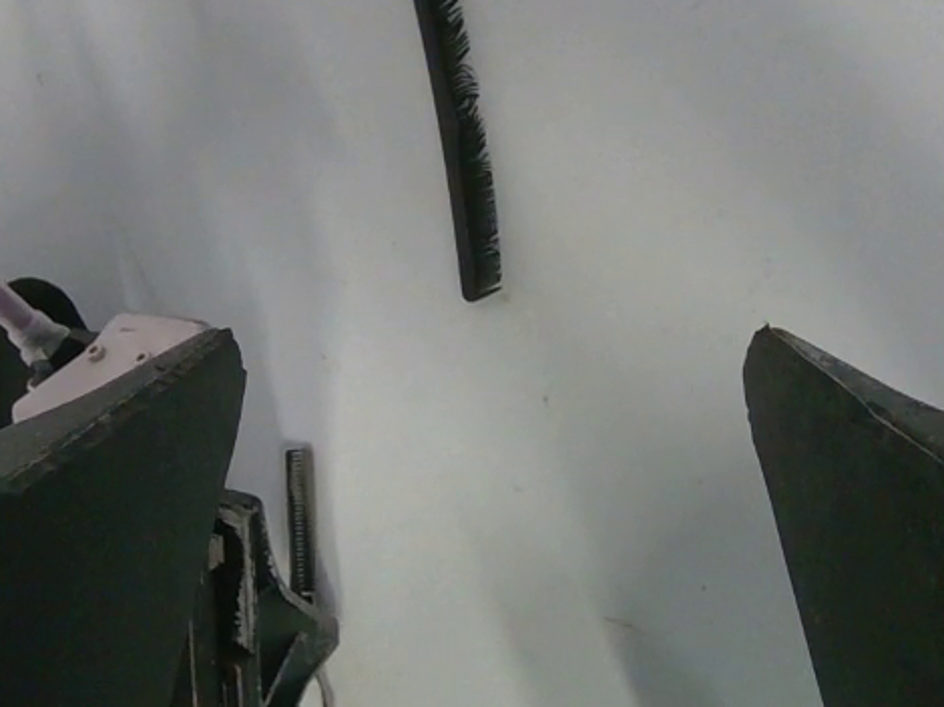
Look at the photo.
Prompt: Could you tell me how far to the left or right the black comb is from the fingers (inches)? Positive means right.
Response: -0.6

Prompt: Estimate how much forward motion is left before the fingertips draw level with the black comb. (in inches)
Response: 8.7

